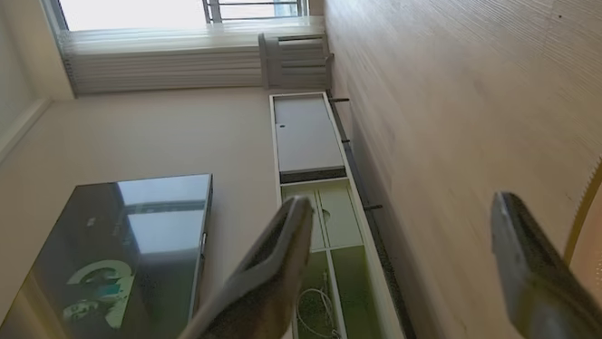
**Work out which of point (178, 163) and the dark screen at (99, 272) is closer to the camera.**
The dark screen at (99, 272).

**Depth estimate for point (23, 263), please.**
Approximately 255 cm.

**What's the distance to point (23, 246) from the camera position?**
Approximately 266 cm.

**Quick check: how far is the dark screen at (99, 272) from point (178, 163)?**
Approximately 96 cm.

